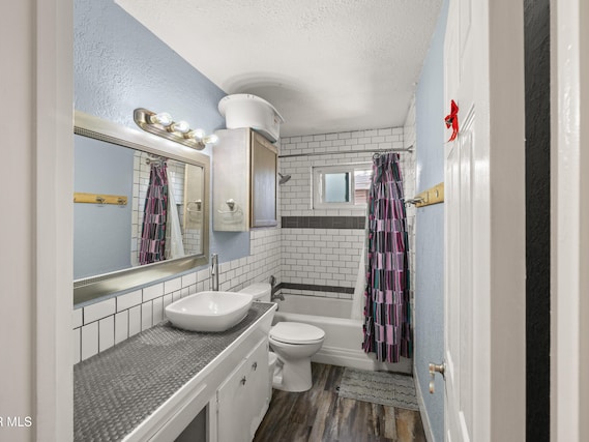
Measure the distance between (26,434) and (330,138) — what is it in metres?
3.55

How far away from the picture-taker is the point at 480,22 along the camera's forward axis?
44 cm

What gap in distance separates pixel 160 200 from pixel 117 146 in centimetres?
39

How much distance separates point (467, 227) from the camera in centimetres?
59

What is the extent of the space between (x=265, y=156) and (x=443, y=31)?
1.45m

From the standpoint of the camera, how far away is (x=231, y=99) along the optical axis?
2115mm

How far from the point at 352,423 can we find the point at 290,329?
0.86 m

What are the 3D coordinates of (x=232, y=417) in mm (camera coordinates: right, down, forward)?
(-327, 1031, 1477)

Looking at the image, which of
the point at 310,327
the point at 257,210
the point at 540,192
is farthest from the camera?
the point at 310,327

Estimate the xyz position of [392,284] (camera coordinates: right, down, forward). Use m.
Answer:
(0.91, 0.59, 2.63)

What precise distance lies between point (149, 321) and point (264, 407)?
103 centimetres

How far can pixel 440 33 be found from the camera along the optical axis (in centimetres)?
149

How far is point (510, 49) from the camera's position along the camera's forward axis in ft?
1.28

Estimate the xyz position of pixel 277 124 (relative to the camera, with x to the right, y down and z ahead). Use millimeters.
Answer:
(-144, -824, 2422)

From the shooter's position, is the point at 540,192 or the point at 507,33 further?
the point at 540,192

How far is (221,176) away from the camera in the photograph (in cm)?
217

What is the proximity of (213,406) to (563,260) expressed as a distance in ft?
4.74

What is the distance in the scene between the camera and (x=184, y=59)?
6.07ft

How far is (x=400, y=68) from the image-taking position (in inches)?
79.0

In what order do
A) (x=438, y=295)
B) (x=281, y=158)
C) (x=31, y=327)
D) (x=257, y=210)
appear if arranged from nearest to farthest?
(x=31, y=327)
(x=438, y=295)
(x=257, y=210)
(x=281, y=158)

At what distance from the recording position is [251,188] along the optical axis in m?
2.14

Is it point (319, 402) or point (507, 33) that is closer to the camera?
point (507, 33)

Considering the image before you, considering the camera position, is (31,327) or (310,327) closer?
(31,327)
